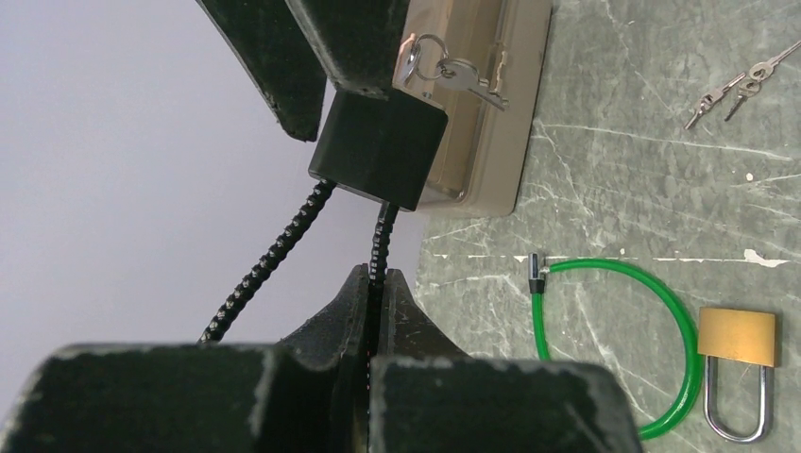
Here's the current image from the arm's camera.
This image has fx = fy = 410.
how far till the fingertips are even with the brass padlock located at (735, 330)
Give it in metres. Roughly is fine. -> Still 0.08 m.
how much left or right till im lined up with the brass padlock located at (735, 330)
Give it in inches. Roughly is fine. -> Maybe 12 in right.
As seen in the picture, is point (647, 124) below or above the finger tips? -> In the picture, point (647, 124) is above the finger tips.
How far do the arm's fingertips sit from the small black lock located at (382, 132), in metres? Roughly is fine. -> Looks like 0.06 m.
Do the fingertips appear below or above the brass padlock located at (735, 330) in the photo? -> In the photo, the fingertips are above the brass padlock located at (735, 330).
